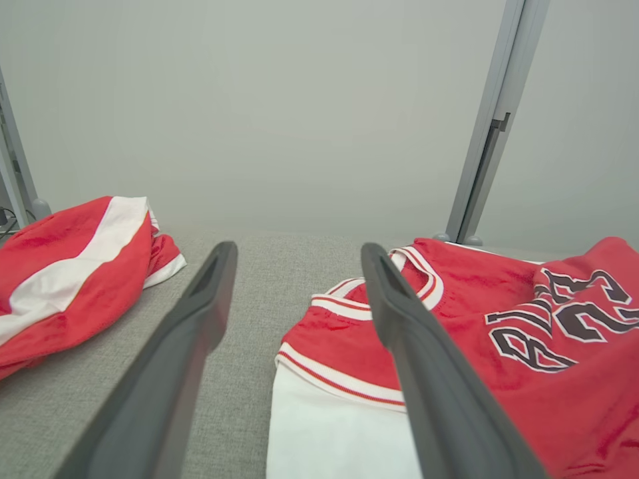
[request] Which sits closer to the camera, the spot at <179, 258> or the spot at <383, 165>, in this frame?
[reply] the spot at <179, 258>
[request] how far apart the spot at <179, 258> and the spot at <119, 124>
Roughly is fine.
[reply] about 0.49 m
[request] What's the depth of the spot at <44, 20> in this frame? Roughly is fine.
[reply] about 0.57 m
